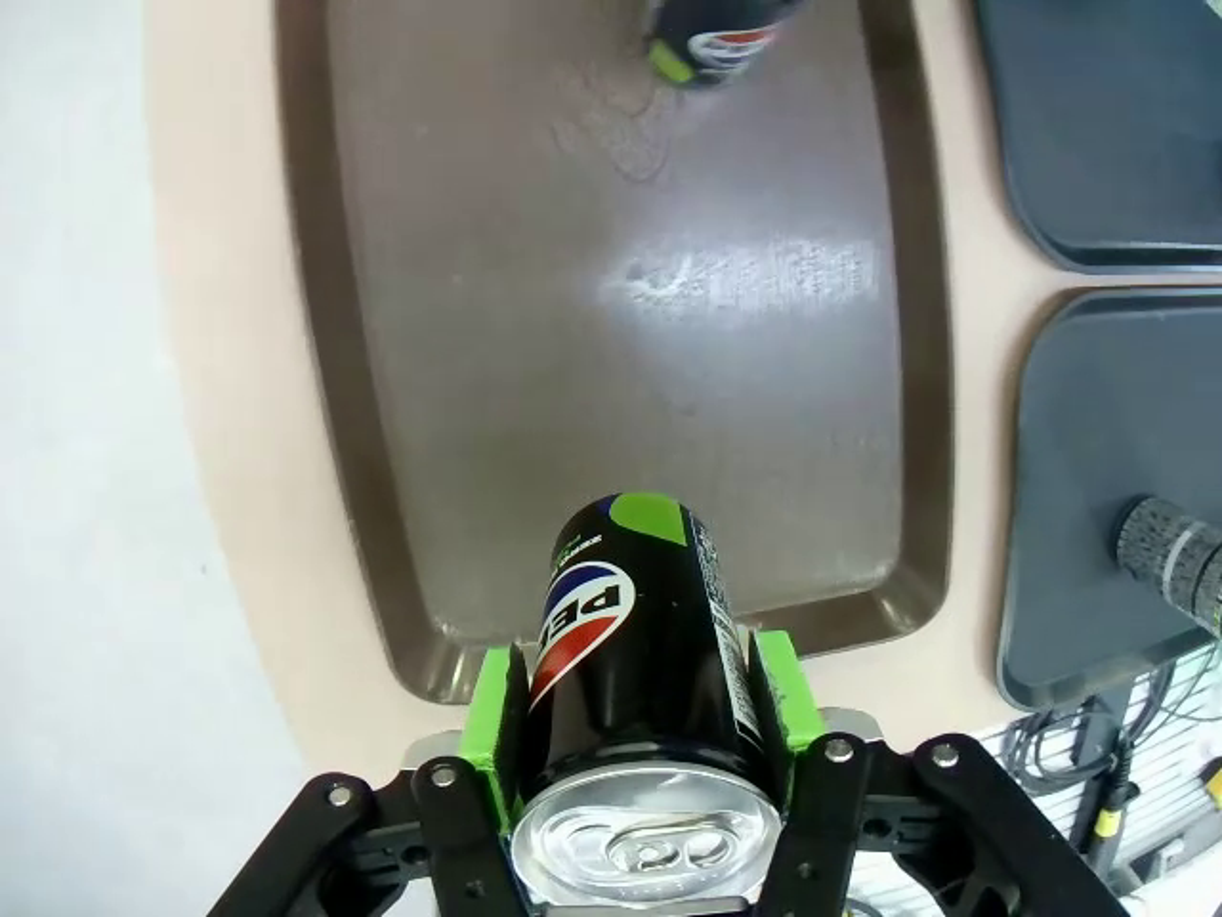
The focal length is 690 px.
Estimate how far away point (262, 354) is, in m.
0.310
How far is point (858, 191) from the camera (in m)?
0.291
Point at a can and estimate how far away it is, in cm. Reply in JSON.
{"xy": [642, 774], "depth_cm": 10.7}
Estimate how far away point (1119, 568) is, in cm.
35.9
